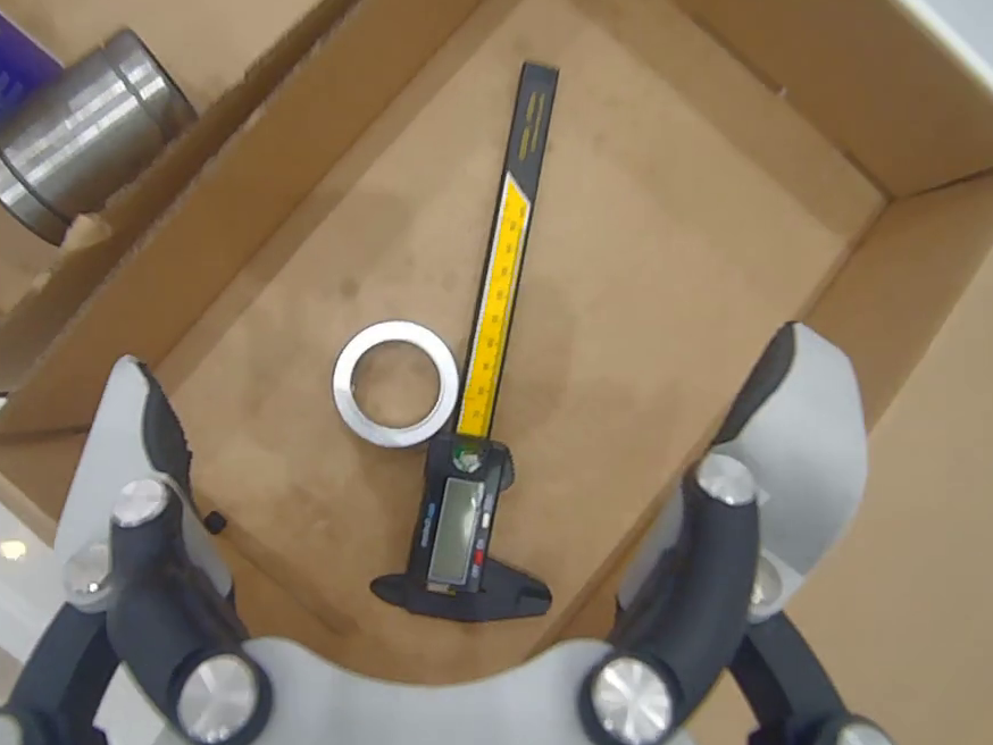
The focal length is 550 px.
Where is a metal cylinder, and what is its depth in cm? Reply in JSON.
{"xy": [81, 137], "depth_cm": 17.8}
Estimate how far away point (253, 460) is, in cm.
22.2
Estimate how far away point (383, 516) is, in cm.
22.4
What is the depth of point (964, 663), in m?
0.21
